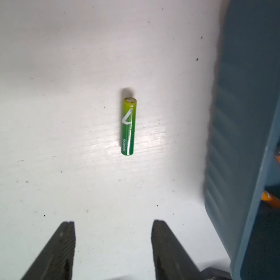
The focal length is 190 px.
Q1. What would it take, sideways and vertically, for the arm to point at the green battery at (x=128, y=126)? No need to be exact. Reply in plain English.
A1. 9mm right and 22mm up to line up with the green battery at (x=128, y=126).

Q2. Quick check: fingertips to the green battery at (x=128, y=126), along the approach axis, how far? No need to be exact. Reply in plain English.
A2. Around 62mm forward.

